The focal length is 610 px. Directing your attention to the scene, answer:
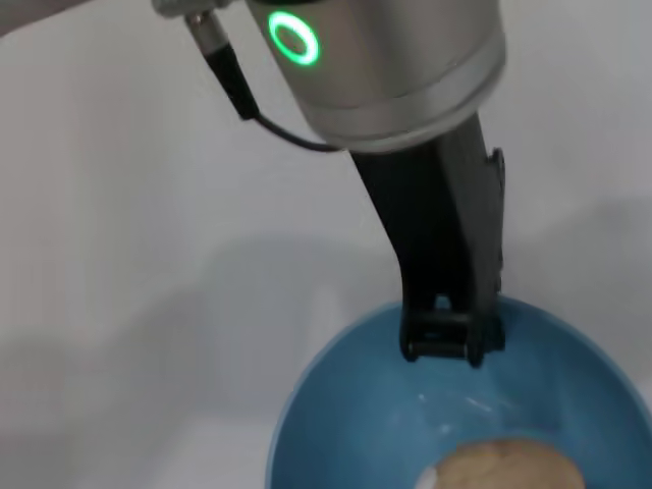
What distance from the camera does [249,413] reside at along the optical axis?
0.359 meters

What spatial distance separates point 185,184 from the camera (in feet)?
1.509

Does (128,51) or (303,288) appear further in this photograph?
(128,51)

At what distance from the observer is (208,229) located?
435mm

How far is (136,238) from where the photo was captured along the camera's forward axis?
0.442 meters

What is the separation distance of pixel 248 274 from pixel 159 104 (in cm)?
19.0

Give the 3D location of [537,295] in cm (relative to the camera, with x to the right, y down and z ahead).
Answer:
(12.0, 2.9, 36.5)

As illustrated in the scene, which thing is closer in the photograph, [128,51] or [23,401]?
[23,401]

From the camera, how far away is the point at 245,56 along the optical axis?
1.710 ft

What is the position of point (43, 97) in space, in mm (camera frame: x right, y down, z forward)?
(-252, -130, 542)

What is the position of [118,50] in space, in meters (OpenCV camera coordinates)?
(-0.191, -0.175, 0.556)

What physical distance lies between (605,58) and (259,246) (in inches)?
11.12

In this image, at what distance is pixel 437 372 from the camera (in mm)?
342

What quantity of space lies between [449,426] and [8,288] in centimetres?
31.8

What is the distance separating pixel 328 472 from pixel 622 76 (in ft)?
1.093

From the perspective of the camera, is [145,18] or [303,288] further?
[145,18]

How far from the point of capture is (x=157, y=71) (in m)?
0.532

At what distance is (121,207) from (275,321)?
0.525 feet

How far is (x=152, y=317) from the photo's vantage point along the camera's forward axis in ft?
1.331

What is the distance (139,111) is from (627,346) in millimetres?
398

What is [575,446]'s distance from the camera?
1.010 ft
